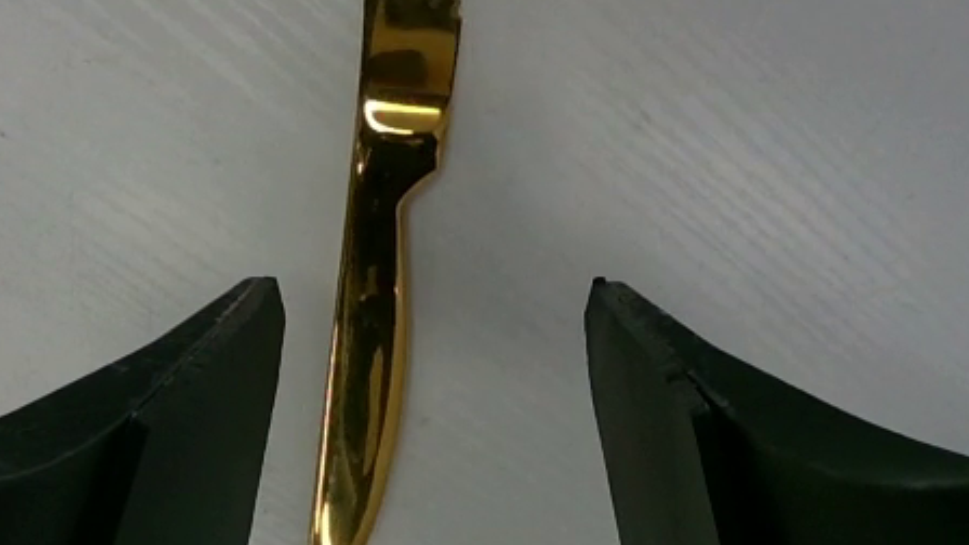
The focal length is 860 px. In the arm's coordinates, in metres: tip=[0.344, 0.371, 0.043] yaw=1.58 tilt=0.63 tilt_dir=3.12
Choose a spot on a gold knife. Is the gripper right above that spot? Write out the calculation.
Gold knife: pixel (396, 161)
Where the gripper would land: (428, 242)
Gap right in the picture ≈ -0.007 m
Gap up in the picture ≈ 0.018 m
Picture right, in the arm's axes = (cos(yaw), sin(yaw)) = (cos(1.58), sin(1.58)) = (-0.009, 1.000)
Picture up, in the arm's axes = (-sin(yaw), cos(yaw)) = (-1.000, -0.009)
Move = gap right × picture right + gap up × picture up = -0.007 × (-0.009, 1.000) + 0.018 × (-1.000, -0.009) = (-0.018, -0.007) m
Target = tip + move = (0.344, 0.371) + (-0.018, -0.007) = (0.326, 0.364) m
Distance to move = √((-0.018)² + (-0.007)²) = 0.019 m
Lined up (within 0.02 m)? 0.019 < 0.02, so yes
